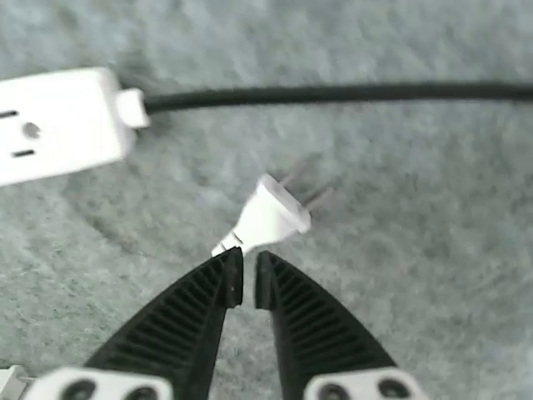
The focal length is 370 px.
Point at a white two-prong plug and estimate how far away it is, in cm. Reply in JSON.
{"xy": [272, 216], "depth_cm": 13.7}
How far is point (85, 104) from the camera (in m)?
0.116
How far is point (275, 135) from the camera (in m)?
0.137
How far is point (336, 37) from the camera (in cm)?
12.1
